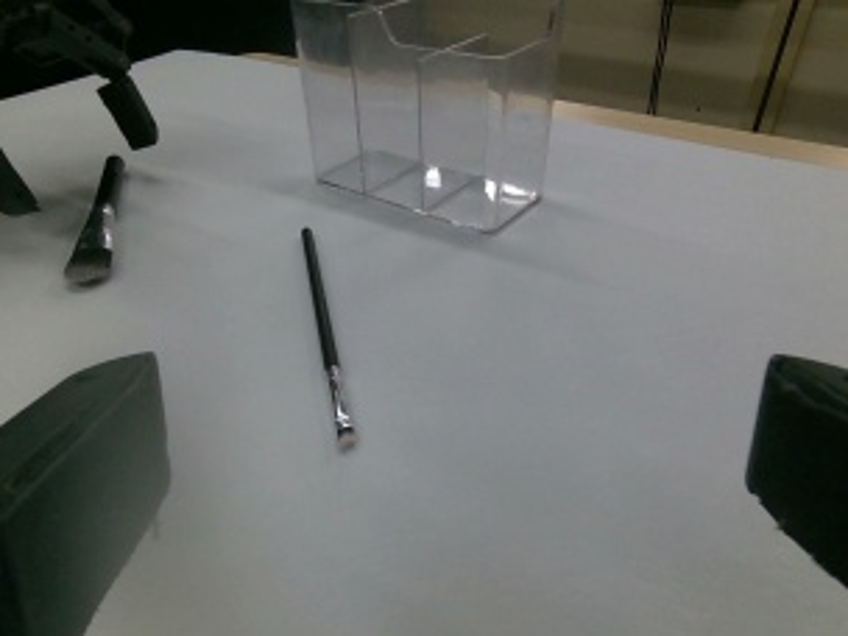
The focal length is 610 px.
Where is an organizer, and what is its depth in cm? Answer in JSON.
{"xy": [428, 73], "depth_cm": 27.4}
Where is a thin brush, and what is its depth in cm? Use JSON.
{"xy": [87, 269], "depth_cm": 28.1}
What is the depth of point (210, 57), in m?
0.619
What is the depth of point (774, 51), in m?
1.227
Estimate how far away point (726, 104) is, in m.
1.323
